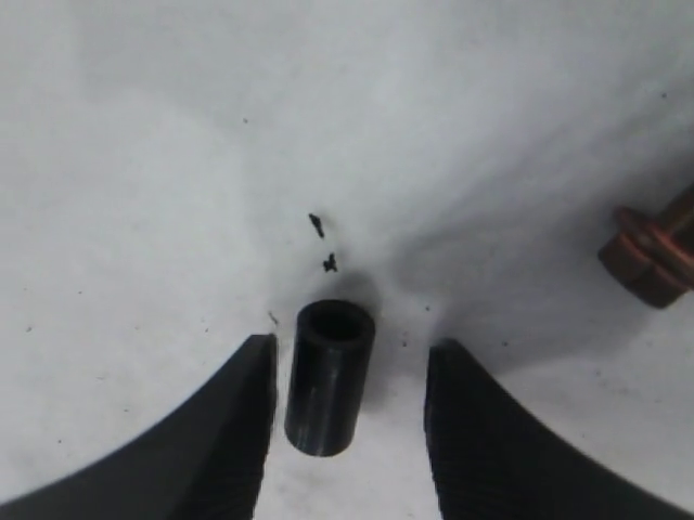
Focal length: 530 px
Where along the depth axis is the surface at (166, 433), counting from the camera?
Close to 0.077 m.
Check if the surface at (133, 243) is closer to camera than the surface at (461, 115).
no
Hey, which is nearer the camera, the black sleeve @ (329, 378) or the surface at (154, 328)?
The black sleeve @ (329, 378) is nearer the lens.
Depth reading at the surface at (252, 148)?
Estimated at 0.115 m.
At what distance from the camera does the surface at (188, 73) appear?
About 0.112 m from the camera.
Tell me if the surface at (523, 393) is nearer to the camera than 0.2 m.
yes
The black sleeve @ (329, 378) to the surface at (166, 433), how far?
It's about 0.044 m.
